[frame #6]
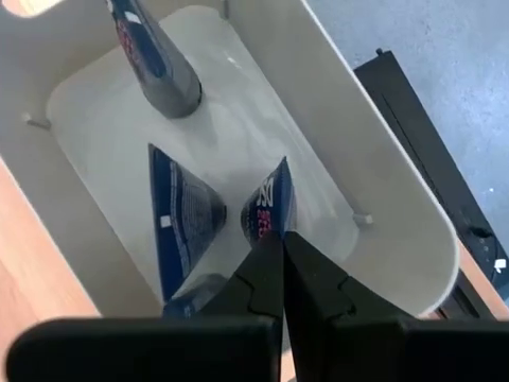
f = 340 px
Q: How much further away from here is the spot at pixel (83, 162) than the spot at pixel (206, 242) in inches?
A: approximately 2.2 inches
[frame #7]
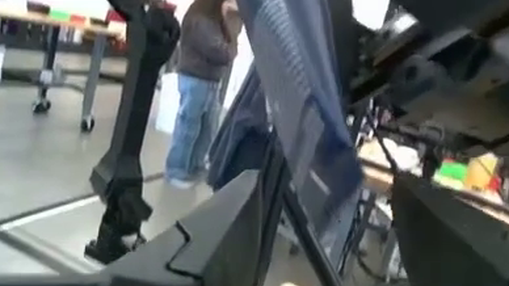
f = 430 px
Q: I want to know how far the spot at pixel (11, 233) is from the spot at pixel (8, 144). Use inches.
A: approximately 55.5 inches
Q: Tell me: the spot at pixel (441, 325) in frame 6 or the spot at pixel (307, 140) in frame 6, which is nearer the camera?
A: the spot at pixel (441, 325) in frame 6
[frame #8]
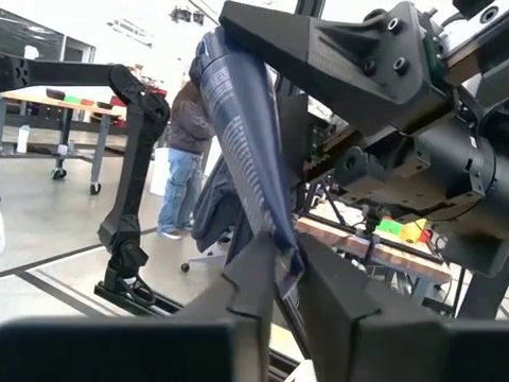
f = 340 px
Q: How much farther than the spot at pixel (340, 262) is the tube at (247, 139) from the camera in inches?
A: approximately 1.7 inches
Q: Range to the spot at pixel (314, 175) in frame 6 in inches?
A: approximately 7.9 inches
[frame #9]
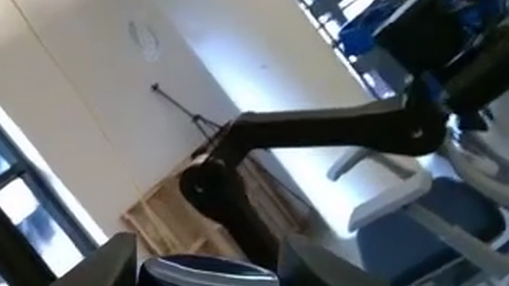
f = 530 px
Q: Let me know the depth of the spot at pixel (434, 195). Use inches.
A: approximately 60.9 inches
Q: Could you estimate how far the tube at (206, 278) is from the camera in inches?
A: approximately 3.8 inches
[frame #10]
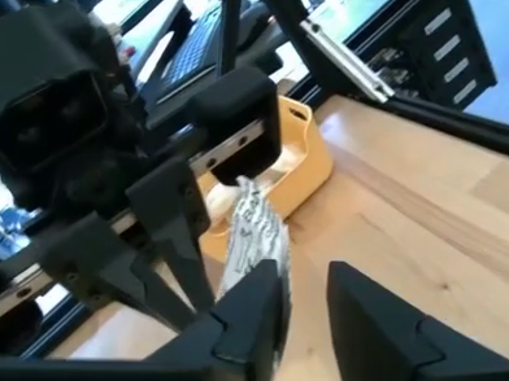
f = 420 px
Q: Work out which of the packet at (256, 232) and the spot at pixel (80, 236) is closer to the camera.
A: the packet at (256, 232)
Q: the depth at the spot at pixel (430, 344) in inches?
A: approximately 2.5 inches
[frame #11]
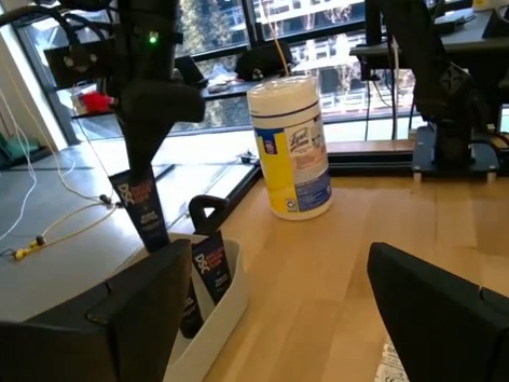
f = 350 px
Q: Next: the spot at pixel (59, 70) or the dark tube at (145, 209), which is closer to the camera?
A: the spot at pixel (59, 70)
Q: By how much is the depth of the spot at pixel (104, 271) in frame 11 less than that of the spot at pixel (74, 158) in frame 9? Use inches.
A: 52.8 inches
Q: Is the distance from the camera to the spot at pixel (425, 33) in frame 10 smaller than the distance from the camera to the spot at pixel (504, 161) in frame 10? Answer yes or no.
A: no
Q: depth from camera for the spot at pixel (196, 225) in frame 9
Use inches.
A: approximately 146.7 inches
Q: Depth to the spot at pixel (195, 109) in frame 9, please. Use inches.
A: approximately 156.4 inches
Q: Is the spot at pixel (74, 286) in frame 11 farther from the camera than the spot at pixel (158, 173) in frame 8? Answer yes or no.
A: no
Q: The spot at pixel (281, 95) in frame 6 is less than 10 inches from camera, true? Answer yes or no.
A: yes
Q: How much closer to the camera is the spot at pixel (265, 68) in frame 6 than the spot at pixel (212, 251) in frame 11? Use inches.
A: 8.0 inches
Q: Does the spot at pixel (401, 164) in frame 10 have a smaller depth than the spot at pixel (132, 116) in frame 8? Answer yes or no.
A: yes
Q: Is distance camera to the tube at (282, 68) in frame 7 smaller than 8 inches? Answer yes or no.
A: yes
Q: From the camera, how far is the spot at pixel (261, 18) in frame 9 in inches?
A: approximately 131.3 inches
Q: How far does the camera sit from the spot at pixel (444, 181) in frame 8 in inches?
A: approximately 7.0 inches
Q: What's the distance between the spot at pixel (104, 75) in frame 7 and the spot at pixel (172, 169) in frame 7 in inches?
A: approximately 87.9 inches
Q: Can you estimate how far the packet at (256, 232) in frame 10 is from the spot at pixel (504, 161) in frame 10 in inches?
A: approximately 12.6 inches
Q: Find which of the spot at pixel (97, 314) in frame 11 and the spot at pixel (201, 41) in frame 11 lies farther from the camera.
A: the spot at pixel (201, 41) in frame 11
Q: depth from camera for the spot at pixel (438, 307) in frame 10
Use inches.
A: approximately 12.1 inches
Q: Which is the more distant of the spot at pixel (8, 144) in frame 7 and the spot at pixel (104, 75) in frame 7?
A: the spot at pixel (104, 75) in frame 7
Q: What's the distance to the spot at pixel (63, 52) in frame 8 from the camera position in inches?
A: approximately 179.2 inches
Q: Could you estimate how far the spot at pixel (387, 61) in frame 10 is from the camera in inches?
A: approximately 24.7 inches
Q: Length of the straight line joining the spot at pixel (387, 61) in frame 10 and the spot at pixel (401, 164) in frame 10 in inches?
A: approximately 10.1 inches
